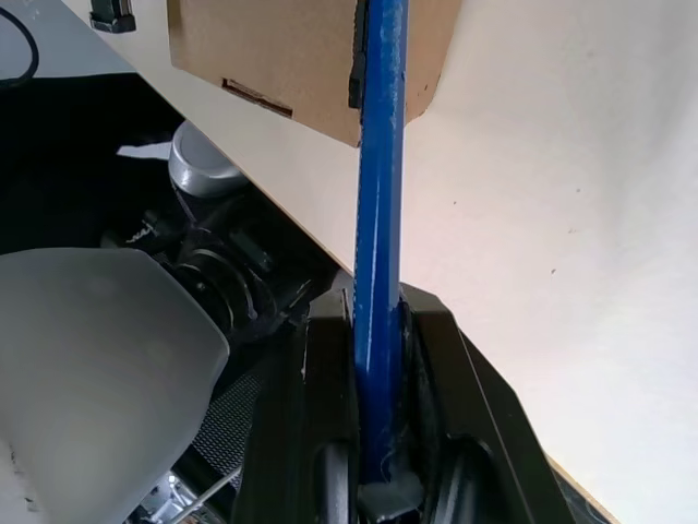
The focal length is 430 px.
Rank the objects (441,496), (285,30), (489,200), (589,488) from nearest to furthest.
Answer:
1. (441,496)
2. (285,30)
3. (489,200)
4. (589,488)

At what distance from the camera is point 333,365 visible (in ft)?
0.21

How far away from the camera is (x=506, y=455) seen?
2.22 inches

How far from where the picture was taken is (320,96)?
152 millimetres

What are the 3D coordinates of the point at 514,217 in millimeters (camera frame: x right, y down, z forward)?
(84, -20, 209)

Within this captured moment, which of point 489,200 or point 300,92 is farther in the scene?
point 489,200

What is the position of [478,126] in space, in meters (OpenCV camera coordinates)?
(0.062, -0.060, 0.194)

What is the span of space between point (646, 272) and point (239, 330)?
311mm

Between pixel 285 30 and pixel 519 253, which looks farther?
pixel 519 253

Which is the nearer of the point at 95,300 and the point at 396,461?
the point at 396,461

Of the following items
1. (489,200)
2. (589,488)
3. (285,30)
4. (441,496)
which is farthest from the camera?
(589,488)

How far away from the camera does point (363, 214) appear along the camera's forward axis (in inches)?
2.82

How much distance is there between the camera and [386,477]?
0.07 m

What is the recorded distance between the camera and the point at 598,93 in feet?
0.54

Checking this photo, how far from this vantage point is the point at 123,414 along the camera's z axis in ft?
0.83

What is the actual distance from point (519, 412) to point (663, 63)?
155mm

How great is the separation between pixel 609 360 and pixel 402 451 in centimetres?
20.6

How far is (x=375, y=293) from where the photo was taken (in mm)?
70

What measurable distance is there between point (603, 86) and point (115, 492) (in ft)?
1.01

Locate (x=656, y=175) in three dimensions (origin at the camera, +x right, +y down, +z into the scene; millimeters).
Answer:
(125, -33, 169)

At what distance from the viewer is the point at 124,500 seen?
0.24m

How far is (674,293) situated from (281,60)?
0.639 feet
